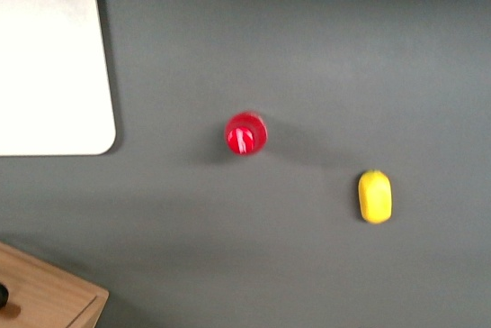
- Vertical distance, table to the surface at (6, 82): 0.0 centimetres
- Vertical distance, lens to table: 53.2 centimetres
